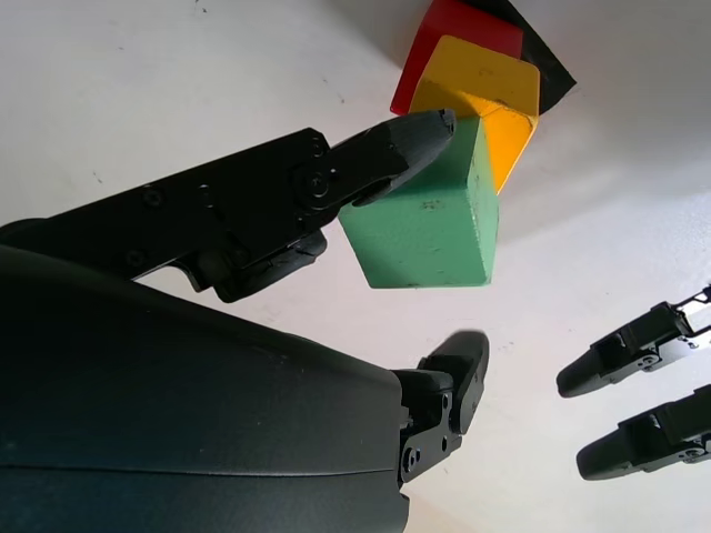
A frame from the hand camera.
Is the point at (130,47) more than 390 millimeters from where the picture was taken? Yes or no?
Answer:
no
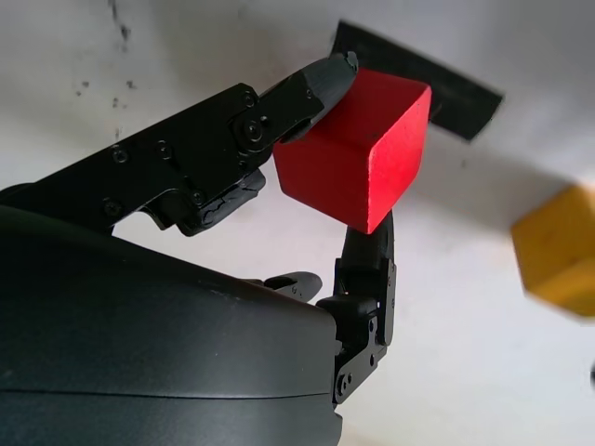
Is the point at (535,150) more than 450 millimeters from where the picture was taken? Yes or no?
Answer:
no
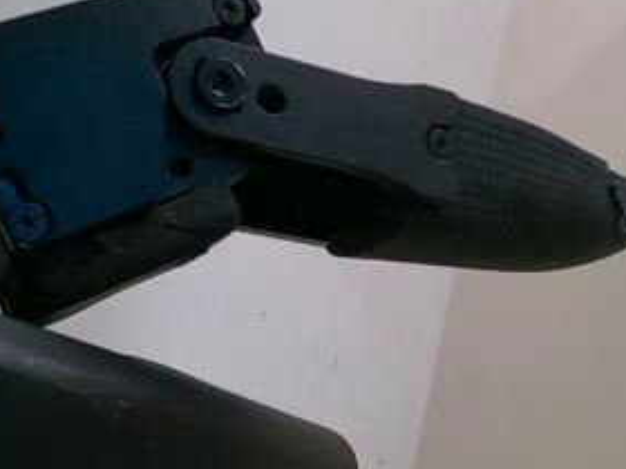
Is the point at (316,10) more than 200 millimeters from where the picture was taken? Yes or no?
Answer:
yes
